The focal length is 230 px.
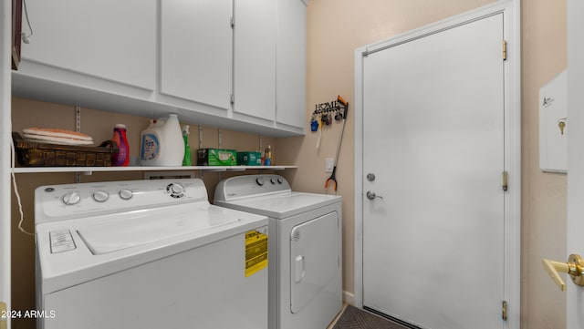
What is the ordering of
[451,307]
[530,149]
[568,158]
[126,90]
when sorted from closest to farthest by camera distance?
[568,158] → [126,90] → [530,149] → [451,307]

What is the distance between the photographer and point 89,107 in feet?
4.34

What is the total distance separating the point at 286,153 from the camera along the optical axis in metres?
2.51

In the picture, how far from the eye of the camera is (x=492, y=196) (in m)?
1.48

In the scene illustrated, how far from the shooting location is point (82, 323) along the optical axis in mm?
643

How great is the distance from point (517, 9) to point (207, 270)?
2.26 metres

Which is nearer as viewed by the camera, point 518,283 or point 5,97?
point 5,97

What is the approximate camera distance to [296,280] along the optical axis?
1.44 meters

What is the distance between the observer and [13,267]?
1101 millimetres

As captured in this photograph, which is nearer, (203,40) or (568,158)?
(568,158)

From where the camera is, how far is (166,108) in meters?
1.36

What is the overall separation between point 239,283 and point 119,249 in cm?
51

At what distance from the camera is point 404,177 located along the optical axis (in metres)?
1.81

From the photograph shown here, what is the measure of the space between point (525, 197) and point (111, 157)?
2426mm

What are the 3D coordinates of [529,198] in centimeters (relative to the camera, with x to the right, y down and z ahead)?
(144, 20, 139)

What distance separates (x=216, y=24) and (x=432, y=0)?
1.60 metres

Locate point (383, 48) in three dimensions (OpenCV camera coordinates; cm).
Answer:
(77, -97, 192)

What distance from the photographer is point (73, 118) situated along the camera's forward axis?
4.19ft

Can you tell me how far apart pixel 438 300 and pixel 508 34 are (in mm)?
1841

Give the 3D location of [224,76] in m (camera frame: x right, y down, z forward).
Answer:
(-0.45, -0.59, 1.53)

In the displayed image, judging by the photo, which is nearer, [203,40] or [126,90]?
[126,90]

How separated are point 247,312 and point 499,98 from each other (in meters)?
1.93

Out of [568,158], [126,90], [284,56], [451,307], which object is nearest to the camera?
[568,158]
